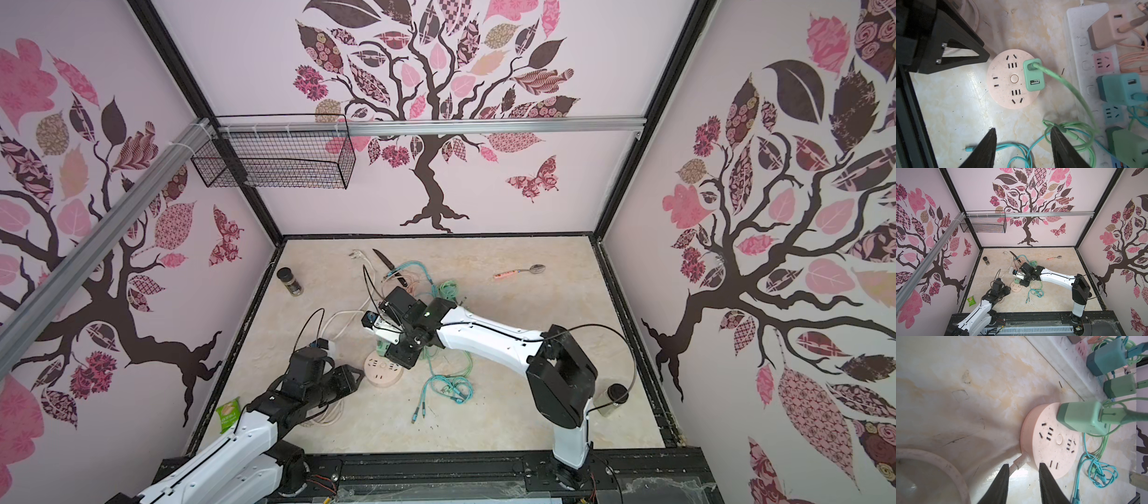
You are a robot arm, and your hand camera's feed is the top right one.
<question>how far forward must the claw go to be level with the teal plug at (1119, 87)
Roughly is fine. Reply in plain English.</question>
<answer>Estimated 2 inches.</answer>
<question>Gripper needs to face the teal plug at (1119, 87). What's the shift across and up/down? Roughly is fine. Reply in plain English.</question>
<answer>I'd say 5 inches to the right and 0 inches up.</answer>
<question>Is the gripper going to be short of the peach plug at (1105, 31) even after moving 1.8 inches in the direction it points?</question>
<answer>Yep</answer>
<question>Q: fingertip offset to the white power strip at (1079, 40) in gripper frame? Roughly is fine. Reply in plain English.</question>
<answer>Looks like 4 inches to the right, 2 inches up and 5 inches forward.</answer>
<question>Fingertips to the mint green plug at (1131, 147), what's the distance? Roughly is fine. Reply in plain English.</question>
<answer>Roughly 6 inches.</answer>
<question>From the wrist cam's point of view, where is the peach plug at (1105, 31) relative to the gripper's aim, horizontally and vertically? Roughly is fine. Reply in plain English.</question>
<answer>5 inches to the right and 3 inches up, roughly.</answer>
